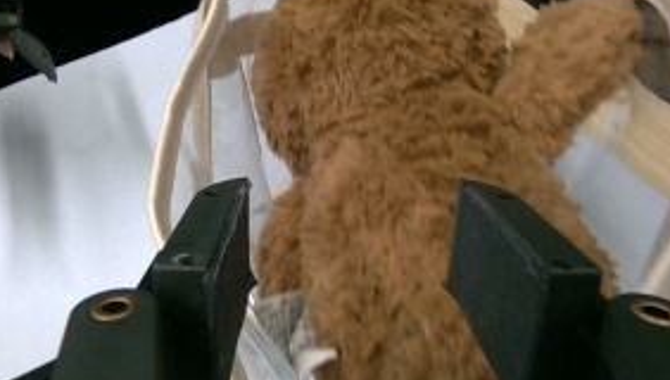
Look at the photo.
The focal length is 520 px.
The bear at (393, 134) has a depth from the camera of 20.7 cm.
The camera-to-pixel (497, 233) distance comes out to 8.6 cm.
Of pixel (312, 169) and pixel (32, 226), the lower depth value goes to pixel (312, 169).
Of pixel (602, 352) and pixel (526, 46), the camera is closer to pixel (602, 352).
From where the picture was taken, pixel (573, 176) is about 38.3 cm away.
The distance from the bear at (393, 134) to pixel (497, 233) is 12.4 cm.
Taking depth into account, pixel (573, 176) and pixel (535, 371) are 34.1 cm apart.
